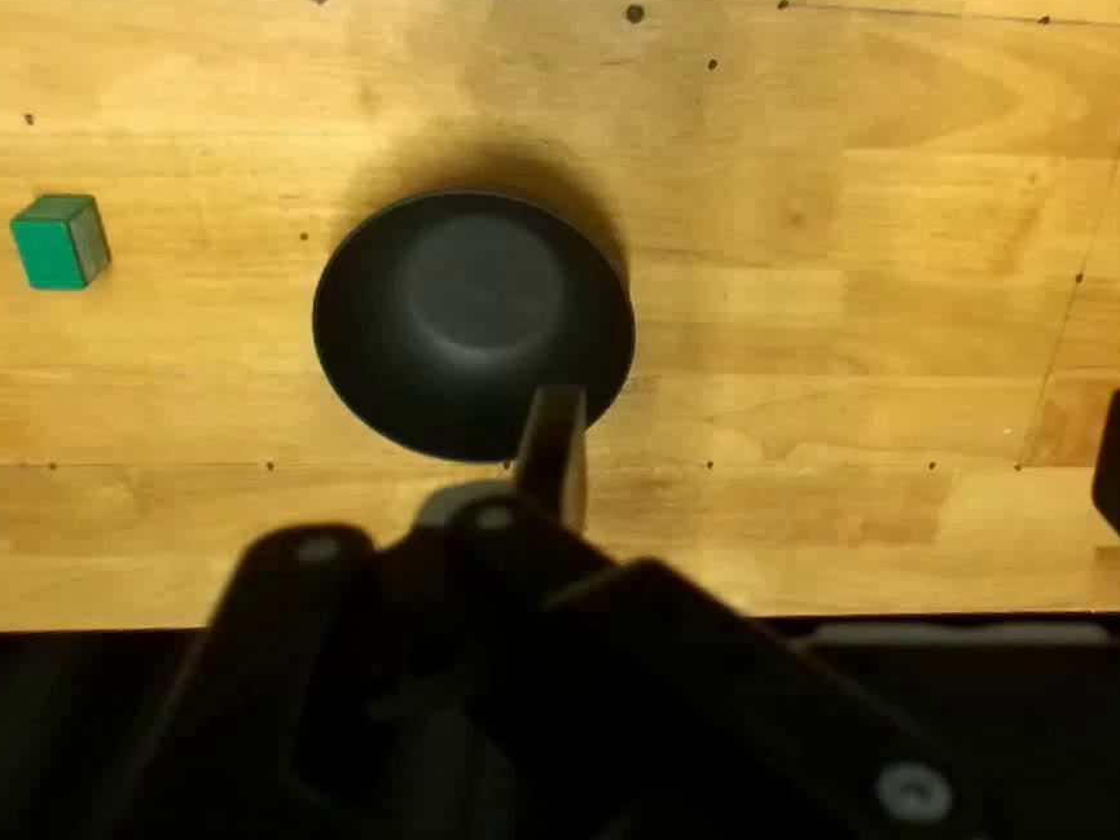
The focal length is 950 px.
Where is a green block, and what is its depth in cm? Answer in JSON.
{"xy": [58, 242], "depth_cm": 46.0}
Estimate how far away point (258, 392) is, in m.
0.540
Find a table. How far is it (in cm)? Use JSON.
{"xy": [829, 245], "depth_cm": 52.1}
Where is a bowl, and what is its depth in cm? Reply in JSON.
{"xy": [464, 321], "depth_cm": 51.7}
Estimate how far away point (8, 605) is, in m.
0.612
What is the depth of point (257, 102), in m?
0.459
